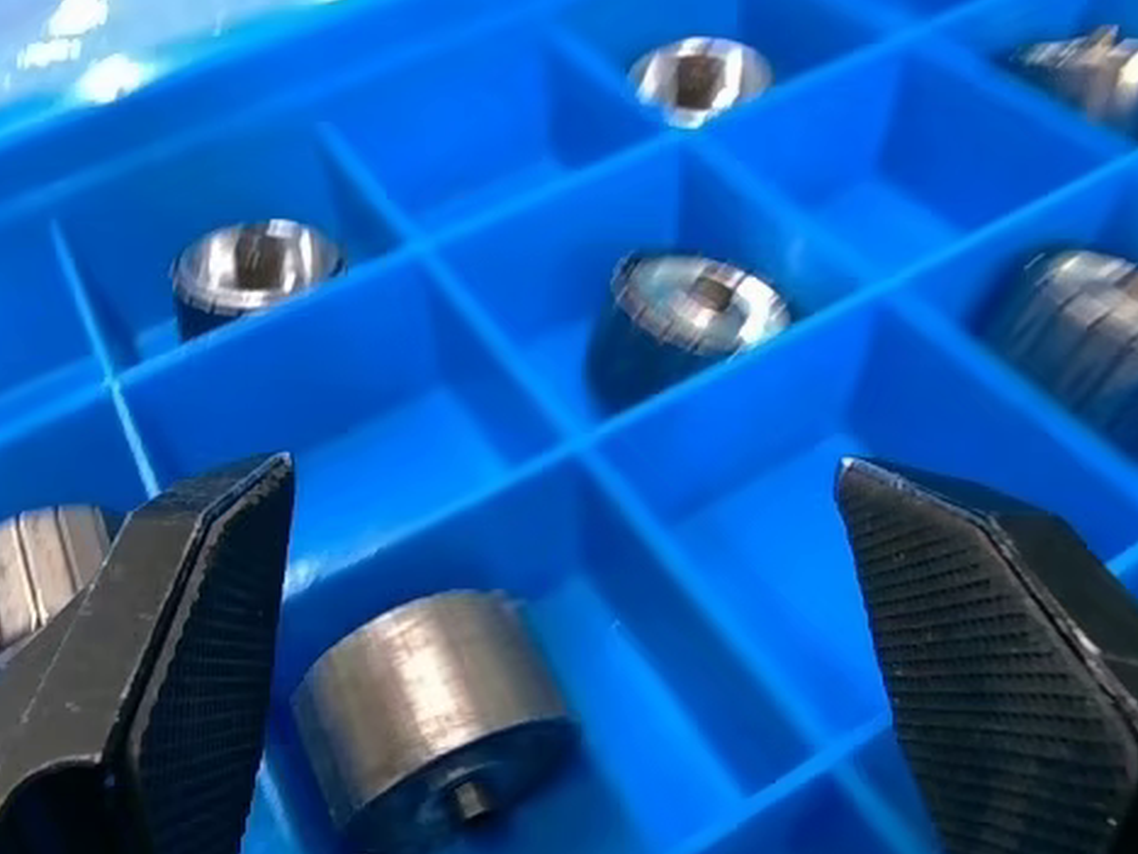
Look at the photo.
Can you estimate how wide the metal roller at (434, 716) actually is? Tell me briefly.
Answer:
Edge to edge, the metal roller at (434, 716) spans 0.032 metres.
